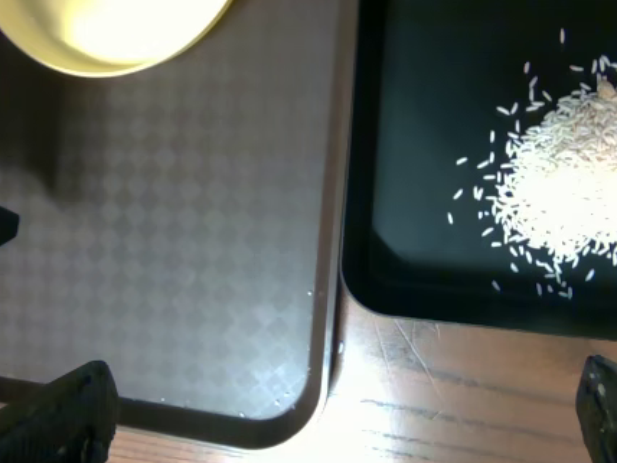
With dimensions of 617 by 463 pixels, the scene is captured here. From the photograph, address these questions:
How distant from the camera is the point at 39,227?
0.317 meters

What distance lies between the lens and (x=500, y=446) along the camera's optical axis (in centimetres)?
25.9

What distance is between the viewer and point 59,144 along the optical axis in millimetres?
308

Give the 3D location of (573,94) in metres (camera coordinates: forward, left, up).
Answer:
(0.235, -0.138, 0.072)

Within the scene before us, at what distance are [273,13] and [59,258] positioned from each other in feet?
0.678

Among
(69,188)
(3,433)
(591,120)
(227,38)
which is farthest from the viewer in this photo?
(69,188)

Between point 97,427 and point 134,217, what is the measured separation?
222 mm

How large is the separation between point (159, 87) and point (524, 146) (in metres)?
0.215

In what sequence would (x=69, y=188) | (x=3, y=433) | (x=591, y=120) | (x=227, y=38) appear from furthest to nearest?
(x=69, y=188)
(x=227, y=38)
(x=591, y=120)
(x=3, y=433)

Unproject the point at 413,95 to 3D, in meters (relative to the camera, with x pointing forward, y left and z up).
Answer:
(0.256, -0.058, 0.075)

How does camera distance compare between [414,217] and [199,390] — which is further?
[199,390]

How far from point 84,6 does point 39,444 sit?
29.2 centimetres

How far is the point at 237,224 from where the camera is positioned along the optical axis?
284 mm

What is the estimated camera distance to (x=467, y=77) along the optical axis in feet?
0.813

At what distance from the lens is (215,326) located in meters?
0.292

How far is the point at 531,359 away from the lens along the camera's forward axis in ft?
0.827

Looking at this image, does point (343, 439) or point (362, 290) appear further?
point (343, 439)

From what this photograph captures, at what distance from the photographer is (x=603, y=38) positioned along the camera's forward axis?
0.755 ft

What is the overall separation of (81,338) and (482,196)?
26.7 centimetres

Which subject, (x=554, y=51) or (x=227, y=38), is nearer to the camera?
(x=554, y=51)

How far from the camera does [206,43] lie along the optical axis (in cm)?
28.1

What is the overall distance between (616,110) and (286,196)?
0.598ft

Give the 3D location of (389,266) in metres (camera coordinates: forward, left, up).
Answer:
(0.265, -0.047, -0.020)
